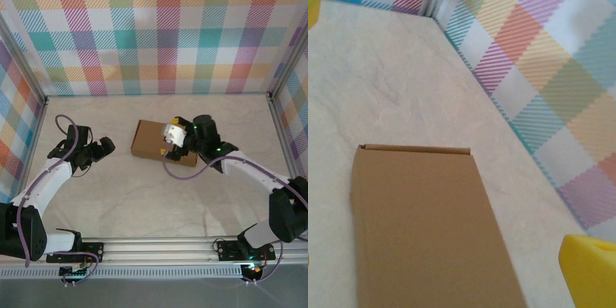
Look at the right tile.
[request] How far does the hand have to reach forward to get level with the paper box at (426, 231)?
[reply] 0.14 m
